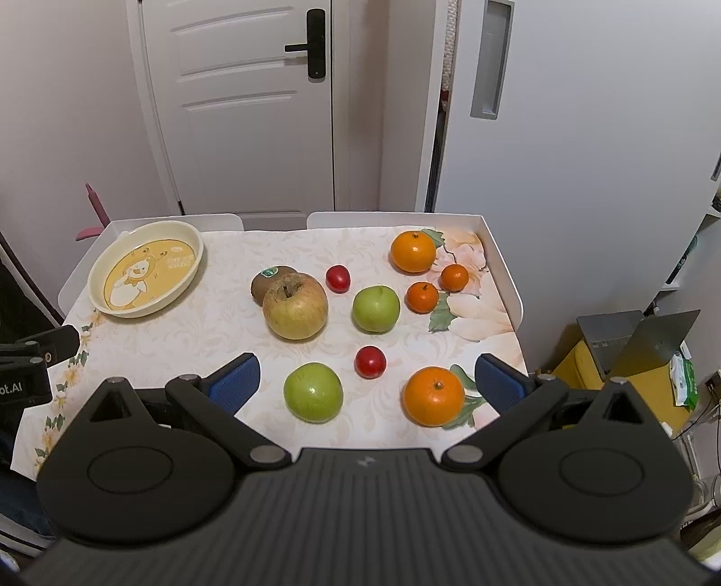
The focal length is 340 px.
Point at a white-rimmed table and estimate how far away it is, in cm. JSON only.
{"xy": [505, 275], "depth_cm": 41.0}
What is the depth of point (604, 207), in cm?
58.0
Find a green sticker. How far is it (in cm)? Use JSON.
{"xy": [269, 272], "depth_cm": 39.7}
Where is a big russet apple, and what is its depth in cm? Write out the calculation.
Location: (295, 305)
Edge pixels: (272, 330), (319, 283)
Apparent size = sqrt((319 - 272)^2 + (330 - 283)^2) = 66 px
Physical size ≈ 7.0 cm
Distance from the camera = focal length * physical size / apparent size = 340 * 7.0 / 66 = 36.1 cm
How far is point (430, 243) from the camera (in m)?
0.437
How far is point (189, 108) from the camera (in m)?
1.110
